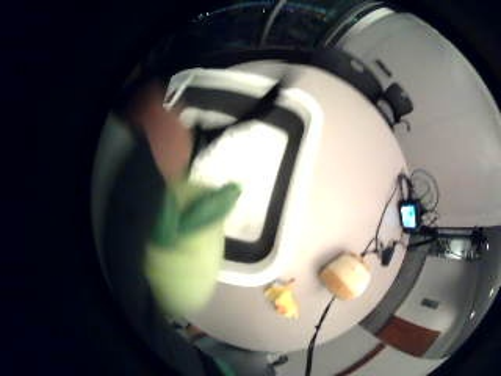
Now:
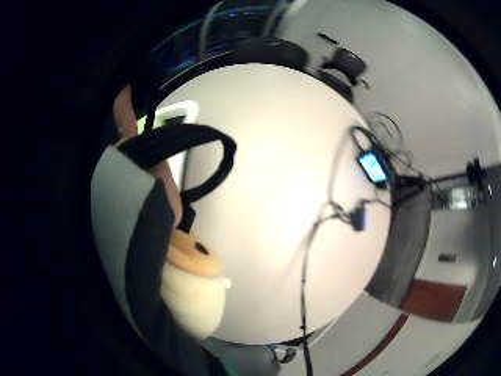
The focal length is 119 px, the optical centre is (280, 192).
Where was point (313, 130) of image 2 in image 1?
[382, 173]
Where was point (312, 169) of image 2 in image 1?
[375, 209]
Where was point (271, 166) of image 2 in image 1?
[351, 198]
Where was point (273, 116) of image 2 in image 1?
[359, 146]
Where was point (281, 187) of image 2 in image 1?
[353, 220]
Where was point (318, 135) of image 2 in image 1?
[384, 178]
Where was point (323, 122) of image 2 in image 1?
[388, 167]
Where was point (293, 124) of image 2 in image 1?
[371, 161]
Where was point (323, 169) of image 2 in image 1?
[381, 211]
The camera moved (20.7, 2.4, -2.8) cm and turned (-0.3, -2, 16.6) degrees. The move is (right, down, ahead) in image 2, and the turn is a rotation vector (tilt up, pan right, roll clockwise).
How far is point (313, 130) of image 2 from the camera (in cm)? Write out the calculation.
Same point in image 1: (382, 173)
Lens distortion: too large to triangulate
Estimated depth ≈ 31.2 cm
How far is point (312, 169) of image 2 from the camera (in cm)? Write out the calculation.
Same point in image 1: (375, 209)
Lens distortion: too large to triangulate
Estimated depth ≈ 30.0 cm
